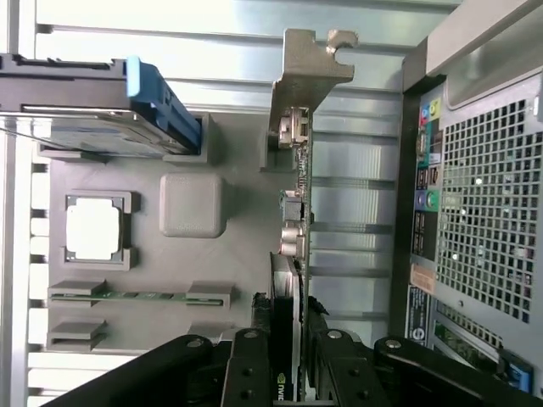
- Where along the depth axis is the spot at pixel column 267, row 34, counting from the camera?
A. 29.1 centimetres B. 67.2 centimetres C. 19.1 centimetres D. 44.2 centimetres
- A
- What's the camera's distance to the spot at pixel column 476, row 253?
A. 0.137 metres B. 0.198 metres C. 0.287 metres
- B
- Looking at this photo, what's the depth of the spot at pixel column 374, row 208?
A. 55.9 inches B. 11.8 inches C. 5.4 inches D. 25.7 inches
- B
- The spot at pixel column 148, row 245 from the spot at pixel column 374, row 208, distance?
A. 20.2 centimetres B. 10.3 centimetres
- A
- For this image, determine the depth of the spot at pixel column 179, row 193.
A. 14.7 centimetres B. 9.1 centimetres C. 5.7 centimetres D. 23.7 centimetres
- A
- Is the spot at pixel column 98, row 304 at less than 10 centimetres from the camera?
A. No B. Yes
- A
